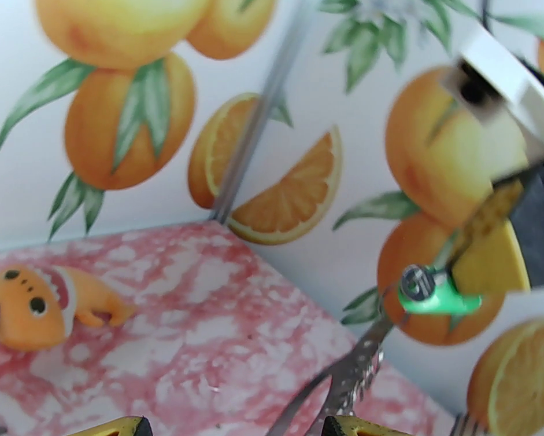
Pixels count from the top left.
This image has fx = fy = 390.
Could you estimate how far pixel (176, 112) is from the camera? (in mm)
roughly 690mm
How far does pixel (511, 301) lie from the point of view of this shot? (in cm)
roughly 59.8cm
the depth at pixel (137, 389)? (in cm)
roughly 42.4cm
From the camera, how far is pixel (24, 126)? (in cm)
roughly 47.1cm
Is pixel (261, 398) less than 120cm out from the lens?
yes
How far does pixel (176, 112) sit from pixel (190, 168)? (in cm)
roughly 14.5cm
